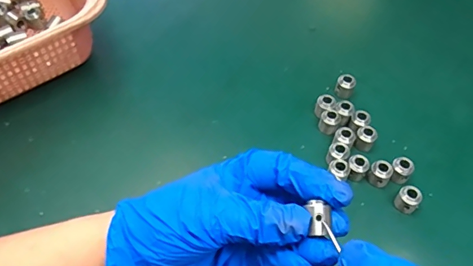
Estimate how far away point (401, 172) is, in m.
0.34
